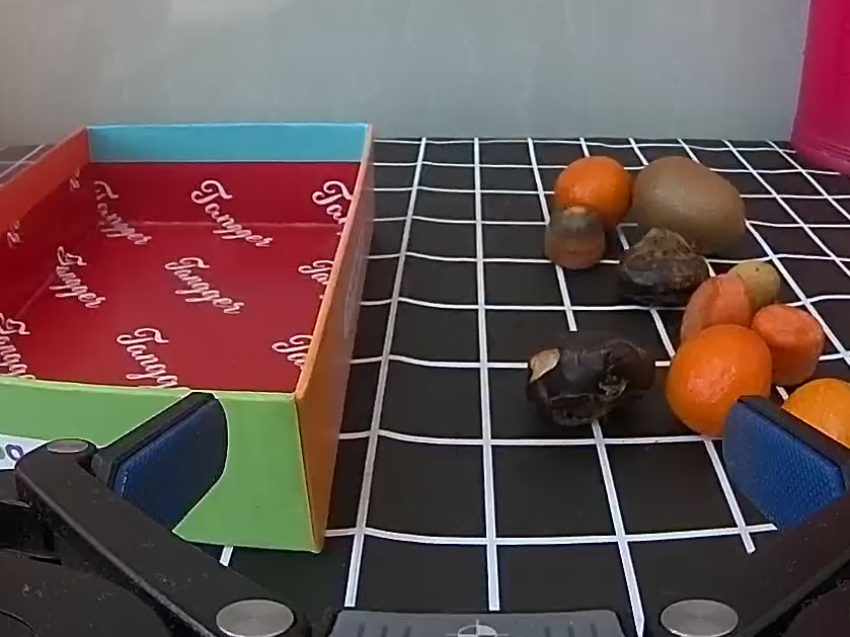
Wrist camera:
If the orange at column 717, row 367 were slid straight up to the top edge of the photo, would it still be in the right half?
yes
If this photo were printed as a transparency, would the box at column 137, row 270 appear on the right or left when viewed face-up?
left
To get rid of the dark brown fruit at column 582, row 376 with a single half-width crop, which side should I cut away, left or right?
right
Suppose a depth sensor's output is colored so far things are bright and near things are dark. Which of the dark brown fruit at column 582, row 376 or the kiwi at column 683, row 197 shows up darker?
the dark brown fruit
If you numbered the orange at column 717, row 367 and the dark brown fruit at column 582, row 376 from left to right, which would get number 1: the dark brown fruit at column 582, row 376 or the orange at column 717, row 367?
the dark brown fruit
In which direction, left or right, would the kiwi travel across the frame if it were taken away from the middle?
right
